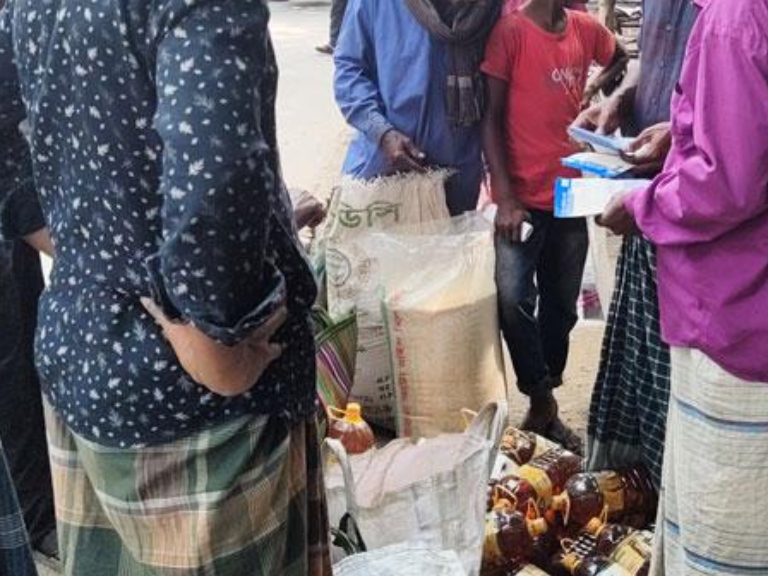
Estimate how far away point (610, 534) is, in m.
2.758
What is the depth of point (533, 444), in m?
3.179
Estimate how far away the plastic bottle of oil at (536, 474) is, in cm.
293.9
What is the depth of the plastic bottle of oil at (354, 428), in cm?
301.9
